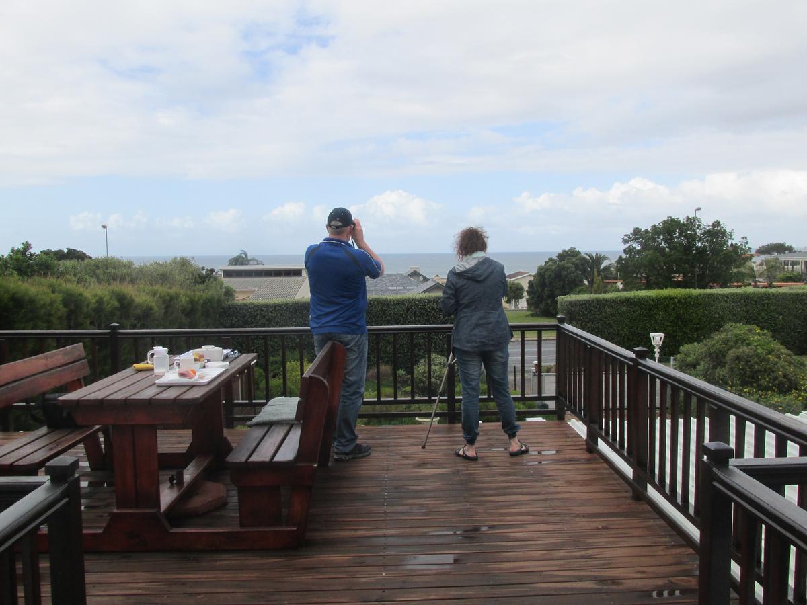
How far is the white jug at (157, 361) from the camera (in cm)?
326.8
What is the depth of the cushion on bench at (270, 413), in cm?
345.9
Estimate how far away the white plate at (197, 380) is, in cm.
292.0
